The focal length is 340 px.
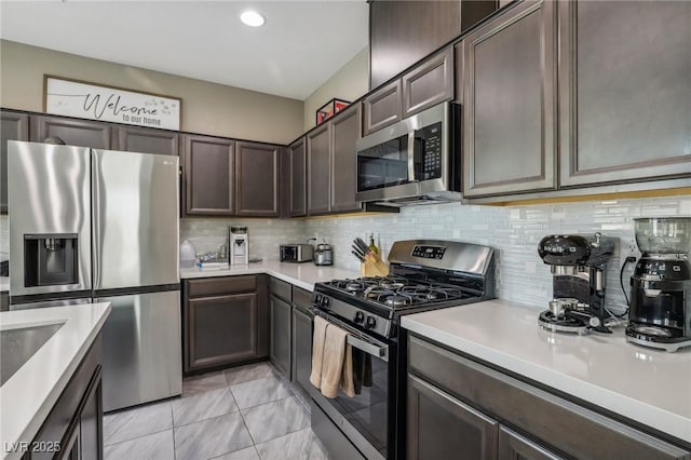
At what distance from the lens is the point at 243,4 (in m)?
2.31

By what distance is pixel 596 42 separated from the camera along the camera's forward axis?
107 centimetres

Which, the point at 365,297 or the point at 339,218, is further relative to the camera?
the point at 339,218

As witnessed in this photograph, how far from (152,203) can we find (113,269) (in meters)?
0.51

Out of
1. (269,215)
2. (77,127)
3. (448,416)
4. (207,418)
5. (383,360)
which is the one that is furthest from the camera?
(269,215)

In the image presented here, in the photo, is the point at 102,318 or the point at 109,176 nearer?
the point at 102,318

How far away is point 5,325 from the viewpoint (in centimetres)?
119

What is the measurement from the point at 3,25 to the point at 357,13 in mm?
2703

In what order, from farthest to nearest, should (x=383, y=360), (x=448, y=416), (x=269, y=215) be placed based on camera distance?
(x=269, y=215), (x=383, y=360), (x=448, y=416)

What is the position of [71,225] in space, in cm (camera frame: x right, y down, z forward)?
(-176, -3, 216)

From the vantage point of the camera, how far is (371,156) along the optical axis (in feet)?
6.83

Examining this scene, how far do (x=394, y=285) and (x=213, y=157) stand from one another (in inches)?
87.1

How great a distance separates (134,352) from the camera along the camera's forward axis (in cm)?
236

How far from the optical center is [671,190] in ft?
3.56

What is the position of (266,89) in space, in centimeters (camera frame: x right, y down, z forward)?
(-87, -154, 369)

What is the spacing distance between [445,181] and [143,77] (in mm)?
3182

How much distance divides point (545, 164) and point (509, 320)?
0.61 metres

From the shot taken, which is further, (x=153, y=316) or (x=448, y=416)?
(x=153, y=316)

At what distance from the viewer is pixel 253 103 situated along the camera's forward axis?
12.2ft

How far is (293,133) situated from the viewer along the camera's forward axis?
3.96 meters

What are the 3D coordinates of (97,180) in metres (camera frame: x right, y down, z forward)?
(-1.65, -0.33, 2.24)

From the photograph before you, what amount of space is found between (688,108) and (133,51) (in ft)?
11.9

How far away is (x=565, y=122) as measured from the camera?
1.15 m
